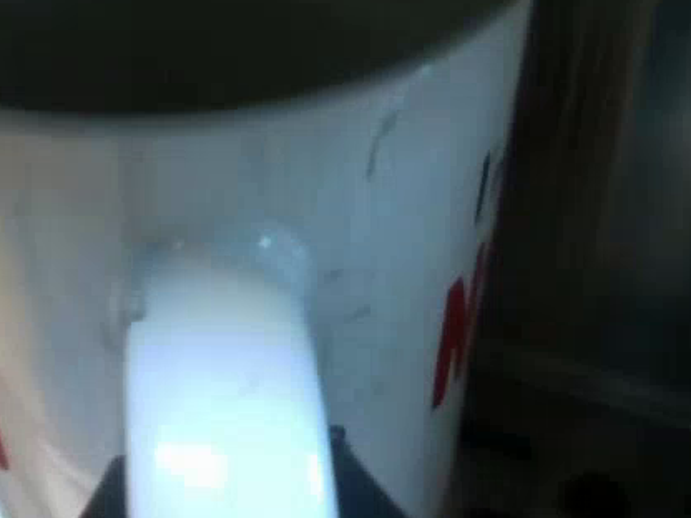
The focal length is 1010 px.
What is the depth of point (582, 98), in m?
0.15
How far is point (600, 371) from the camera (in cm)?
18.1
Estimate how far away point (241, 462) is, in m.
0.08
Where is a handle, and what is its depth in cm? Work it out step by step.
Pixel: (231, 492)
Opposite edges: (128, 456), (327, 440)
Span in pixels = sqrt((327 - 128)^2 + (456 - 440)^2) = 200 px
Actual span: about 1.6 cm
Distance = focal length * actual span / span in pixels = 1010 * 1.6 / 200 = 8.1 cm
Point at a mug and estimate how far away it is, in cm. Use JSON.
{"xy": [274, 234], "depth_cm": 9.9}
